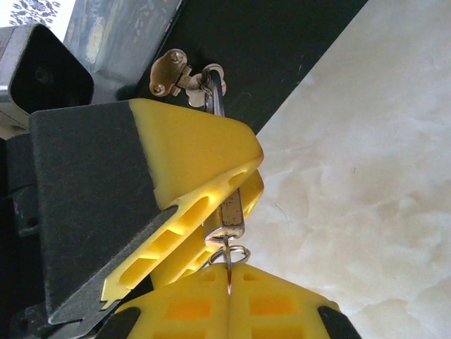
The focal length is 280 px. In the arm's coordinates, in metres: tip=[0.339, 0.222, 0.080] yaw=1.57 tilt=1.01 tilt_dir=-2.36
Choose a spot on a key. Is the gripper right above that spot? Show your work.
Key: pixel (232, 210)
Going straight down, the gripper lands at: (229, 274)
Offset right in the image ≈ 0.009 m
Offset up in the image ≈ 0.021 m
Image right, in the arm's axes = (cos(yaw), sin(yaw)) = (cos(1.57), sin(1.57)) = (0.001, 1.000)
Image up, in the arm's axes = (-sin(yaw), cos(yaw)) = (-1.000, 0.001)
Move = offset right · image right + offset up · image up = 0.009 · (0.001, 1.000) + 0.021 · (-1.000, 0.001) = (-0.021, 0.009) m
New position = tip + move = (0.339, 0.222) + (-0.021, 0.009) = (0.318, 0.231) m
Length of the move = √((-0.021)² + 0.009²) = 0.023 m
Lined up (within 0.02 m)? 0.023 ≥ 0.02, so no
